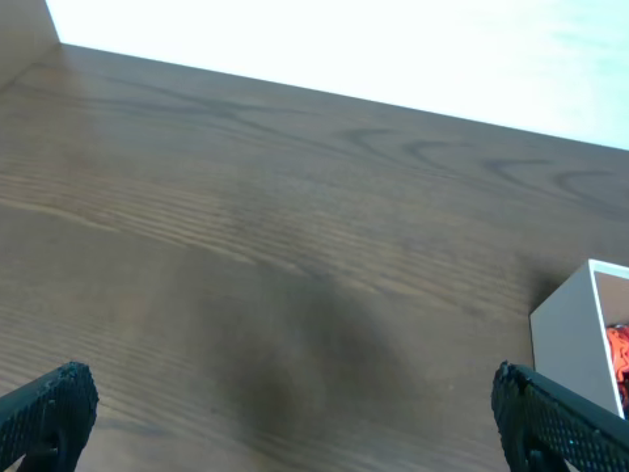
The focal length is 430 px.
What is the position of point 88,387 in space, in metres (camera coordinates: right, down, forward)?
(-0.051, 0.034, 0.093)

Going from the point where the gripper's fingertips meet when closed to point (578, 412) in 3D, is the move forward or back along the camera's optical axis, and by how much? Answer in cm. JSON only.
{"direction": "back", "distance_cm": 2.0}

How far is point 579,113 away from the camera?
62.0cm

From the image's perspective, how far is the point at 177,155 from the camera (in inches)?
21.63

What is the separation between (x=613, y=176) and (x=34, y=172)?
770mm

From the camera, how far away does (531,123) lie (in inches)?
25.45

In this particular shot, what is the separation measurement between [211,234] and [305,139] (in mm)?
206

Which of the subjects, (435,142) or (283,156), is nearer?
(283,156)

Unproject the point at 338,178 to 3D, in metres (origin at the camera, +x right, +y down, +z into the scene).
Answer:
(0.030, -0.073, 0.551)

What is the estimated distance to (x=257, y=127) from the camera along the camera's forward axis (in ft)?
1.97

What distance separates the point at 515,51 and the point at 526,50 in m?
0.01

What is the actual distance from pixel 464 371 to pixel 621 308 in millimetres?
156

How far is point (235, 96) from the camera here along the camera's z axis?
643 millimetres

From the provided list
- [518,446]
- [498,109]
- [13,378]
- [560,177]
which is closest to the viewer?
[518,446]

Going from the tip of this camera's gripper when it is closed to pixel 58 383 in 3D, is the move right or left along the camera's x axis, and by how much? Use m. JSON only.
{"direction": "left", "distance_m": 0.044}

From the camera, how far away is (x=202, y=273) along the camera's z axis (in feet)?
1.45

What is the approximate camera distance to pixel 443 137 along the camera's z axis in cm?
62.7

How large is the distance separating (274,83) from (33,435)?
661mm

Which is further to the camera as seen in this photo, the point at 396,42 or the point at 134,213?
the point at 396,42

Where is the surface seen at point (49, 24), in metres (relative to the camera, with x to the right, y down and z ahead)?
(-0.430, -0.343, 0.660)

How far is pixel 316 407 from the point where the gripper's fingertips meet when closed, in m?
0.30

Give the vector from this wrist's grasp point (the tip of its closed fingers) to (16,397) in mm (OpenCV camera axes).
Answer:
(-46, -5, -24)

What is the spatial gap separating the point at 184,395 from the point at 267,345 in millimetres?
86

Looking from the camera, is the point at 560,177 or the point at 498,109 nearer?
the point at 560,177

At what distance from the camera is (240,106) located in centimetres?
62.8

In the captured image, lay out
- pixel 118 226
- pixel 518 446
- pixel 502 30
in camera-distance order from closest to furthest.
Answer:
pixel 518 446
pixel 118 226
pixel 502 30

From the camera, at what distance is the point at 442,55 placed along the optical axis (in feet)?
1.95
